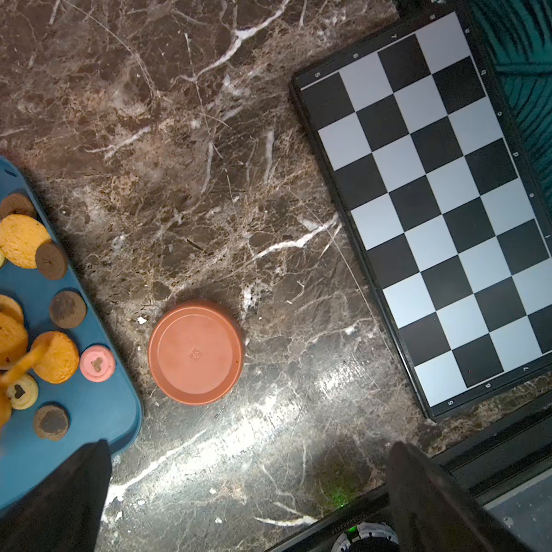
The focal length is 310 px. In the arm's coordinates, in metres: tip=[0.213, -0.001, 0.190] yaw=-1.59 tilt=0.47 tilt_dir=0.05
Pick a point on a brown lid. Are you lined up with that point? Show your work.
Brown lid: pixel (196, 353)
Going straight down, the gripper lands at: (256, 346)
Gap right in the picture ≈ -0.050 m
Gap up in the picture ≈ -0.003 m
Picture right, in the arm's axes = (cos(yaw), sin(yaw)) = (cos(-1.59), sin(-1.59)) = (-0.019, -1.000)
Picture up, in the arm's axes = (-sin(yaw), cos(yaw)) = (1.000, -0.019)
Move = gap right * picture right + gap up * picture up = -0.050 * (-0.019, -1.000) + (-0.003) * (1.000, -0.019) = (-0.002, 0.050) m
Target = tip + move = (0.213, -0.001) + (-0.002, 0.050) = (0.211, 0.049) m
Length of the move = sqrt((-0.002)^2 + 0.050^2) = 0.050 m
Lined up (within 0.02 m)? 0.050 >= 0.02, so no
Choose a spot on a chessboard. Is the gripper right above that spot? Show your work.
Chessboard: pixel (444, 215)
Going straight down, the gripper lands at: (256, 346)
Gap right in the picture ≈ 0.146 m
Gap up in the picture ≈ 0.102 m
Picture right, in the arm's axes = (cos(yaw), sin(yaw)) = (cos(-1.59), sin(-1.59)) = (-0.019, -1.000)
Picture up, in the arm's axes = (-sin(yaw), cos(yaw)) = (1.000, -0.019)
Move = gap right * picture right + gap up * picture up = 0.146 * (-0.019, -1.000) + 0.102 * (1.000, -0.019) = (0.099, -0.148) m
Target = tip + move = (0.213, -0.001) + (0.099, -0.148) = (0.312, -0.149) m
Length of the move = sqrt(0.099^2 + (-0.148)^2) = 0.178 m
Lined up (within 0.02 m)? 0.178 >= 0.02, so no
